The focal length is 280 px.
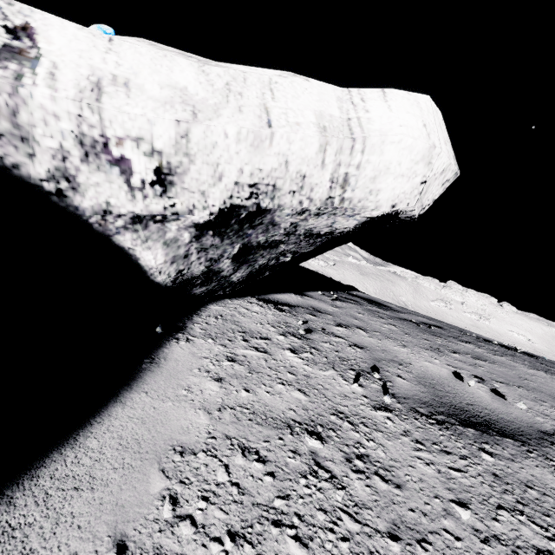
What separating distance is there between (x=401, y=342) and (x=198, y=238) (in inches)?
93.9

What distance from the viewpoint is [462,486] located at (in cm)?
126

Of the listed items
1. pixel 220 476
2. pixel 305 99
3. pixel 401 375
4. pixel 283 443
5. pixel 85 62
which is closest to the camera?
pixel 220 476

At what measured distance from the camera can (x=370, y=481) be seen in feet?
3.87

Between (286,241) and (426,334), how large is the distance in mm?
2514

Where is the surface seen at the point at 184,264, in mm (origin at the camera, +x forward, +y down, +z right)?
(2293, -111, -770)

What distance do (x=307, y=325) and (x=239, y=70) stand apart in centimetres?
229

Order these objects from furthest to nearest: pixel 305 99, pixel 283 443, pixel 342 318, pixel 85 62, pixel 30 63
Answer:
pixel 342 318 → pixel 305 99 → pixel 85 62 → pixel 30 63 → pixel 283 443

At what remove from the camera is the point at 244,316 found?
9.21 ft

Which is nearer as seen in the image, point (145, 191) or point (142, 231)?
point (145, 191)

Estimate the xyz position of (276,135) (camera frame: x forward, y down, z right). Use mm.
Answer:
(1860, -951, -9)

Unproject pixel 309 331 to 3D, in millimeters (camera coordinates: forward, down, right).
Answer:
(2777, 542, 317)

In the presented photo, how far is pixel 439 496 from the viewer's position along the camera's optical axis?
46.4 inches

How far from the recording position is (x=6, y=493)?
88cm

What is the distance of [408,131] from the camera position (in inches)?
81.5

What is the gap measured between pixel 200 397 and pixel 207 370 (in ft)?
0.88

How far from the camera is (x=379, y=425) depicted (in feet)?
5.12

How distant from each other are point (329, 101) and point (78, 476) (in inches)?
103

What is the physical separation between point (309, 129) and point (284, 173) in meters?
0.34

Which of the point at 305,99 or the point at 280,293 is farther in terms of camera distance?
the point at 280,293

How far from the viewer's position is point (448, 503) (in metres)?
1.16

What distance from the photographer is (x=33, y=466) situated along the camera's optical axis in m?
0.98

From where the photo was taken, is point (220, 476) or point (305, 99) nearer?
point (220, 476)
